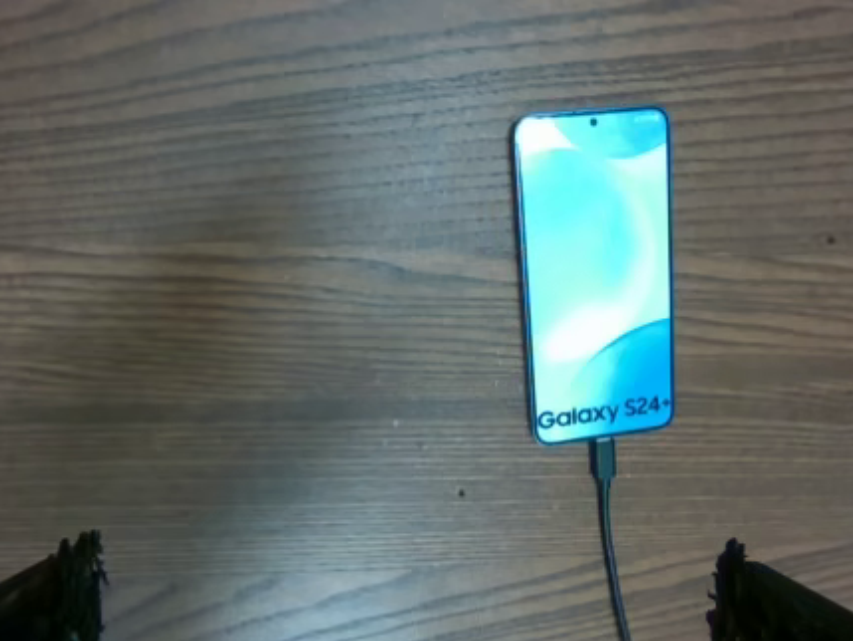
| required lateral move for the phone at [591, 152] | Right |
| Up/down to aim the fingers at the phone (camera frame) | Up |
| fingertips to the phone along approach axis | 239 mm |
